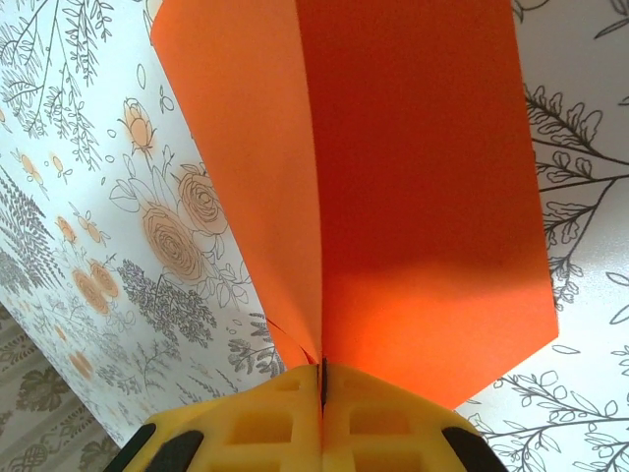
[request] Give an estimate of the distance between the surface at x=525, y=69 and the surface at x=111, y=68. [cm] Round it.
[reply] I get 14 cm.
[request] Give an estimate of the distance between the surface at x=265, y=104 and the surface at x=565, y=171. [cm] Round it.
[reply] I get 7 cm.
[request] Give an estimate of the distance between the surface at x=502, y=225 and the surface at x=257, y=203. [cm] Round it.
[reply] I get 8 cm.
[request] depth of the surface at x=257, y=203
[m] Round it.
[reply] It's about 0.13 m away.
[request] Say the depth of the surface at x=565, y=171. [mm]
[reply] It's roughly 76 mm from the lens.
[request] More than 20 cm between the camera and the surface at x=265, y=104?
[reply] no
